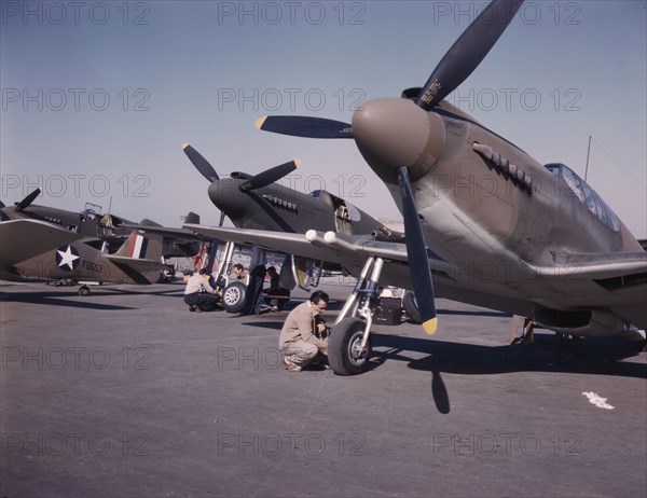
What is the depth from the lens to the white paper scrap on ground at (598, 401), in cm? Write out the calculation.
Edge pixels: (581, 393), (614, 408)
True size parallel to the image plane ≈ 41.2 cm
Size in the image = √((614 - 581)² + (408 - 393)²) = 36 px
Focal length ≈ 560 px
Distance = focal length · true size / size in the image = 560 · 41.2 / 36 = 640.9 cm
